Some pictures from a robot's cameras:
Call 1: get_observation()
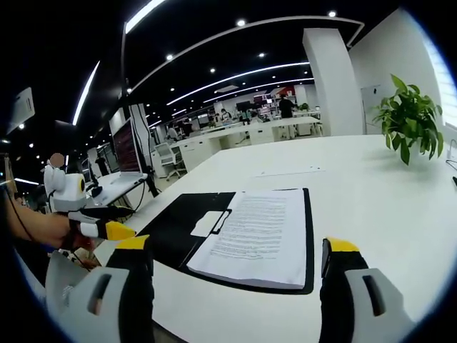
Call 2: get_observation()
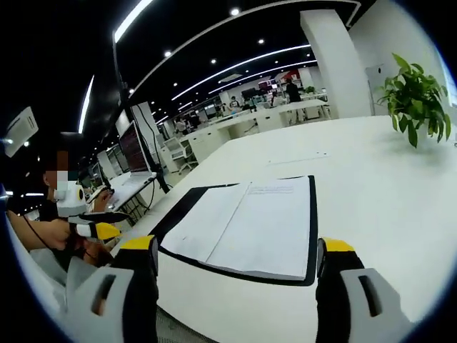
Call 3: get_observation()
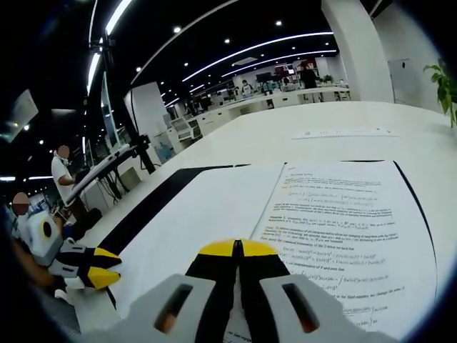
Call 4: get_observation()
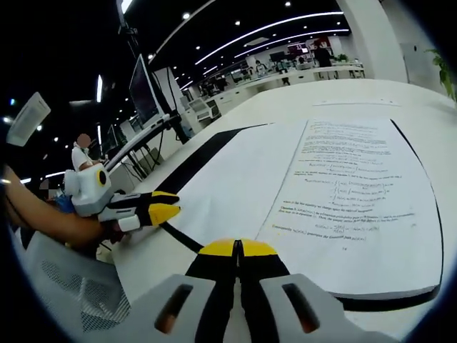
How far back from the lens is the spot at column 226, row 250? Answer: roughly 8.6 centimetres
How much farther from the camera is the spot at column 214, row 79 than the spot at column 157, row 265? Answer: roughly 424.2 centimetres
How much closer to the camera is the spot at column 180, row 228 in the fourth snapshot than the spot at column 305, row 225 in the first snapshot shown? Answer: 10.1 centimetres
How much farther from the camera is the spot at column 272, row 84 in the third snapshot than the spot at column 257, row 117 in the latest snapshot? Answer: 409.7 centimetres
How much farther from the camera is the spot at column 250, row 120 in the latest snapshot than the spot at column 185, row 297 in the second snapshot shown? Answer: 23.0 centimetres
